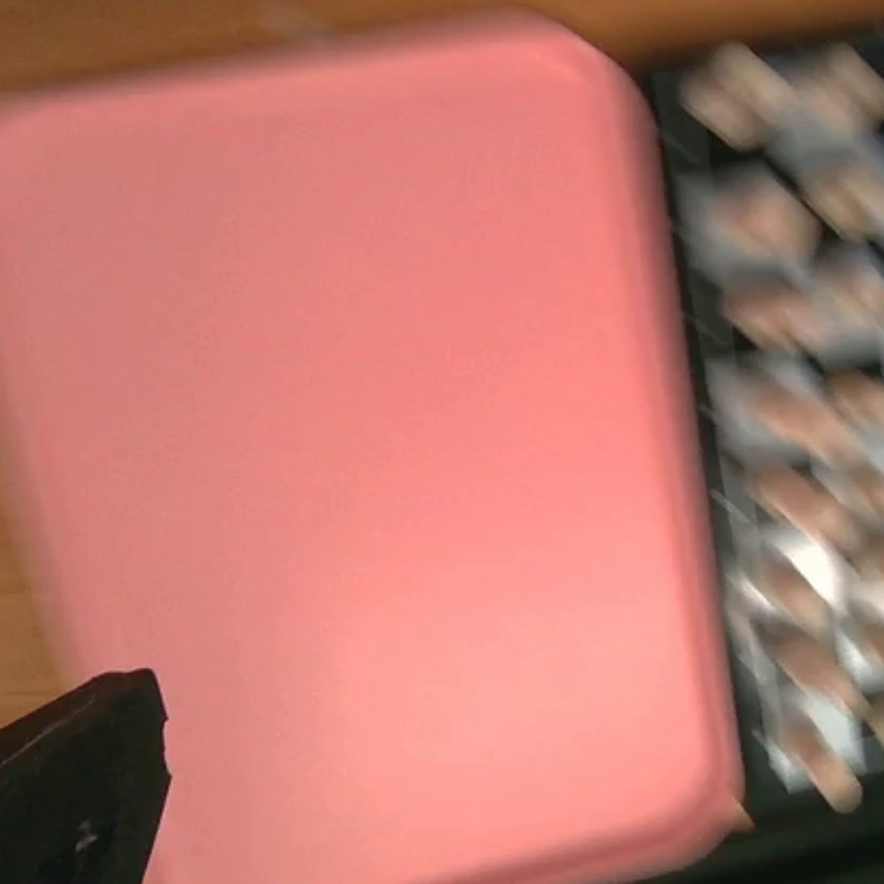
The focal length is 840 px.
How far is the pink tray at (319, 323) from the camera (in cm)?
29.2
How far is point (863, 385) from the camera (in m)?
0.298
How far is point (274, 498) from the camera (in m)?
0.291
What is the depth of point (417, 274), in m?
0.286
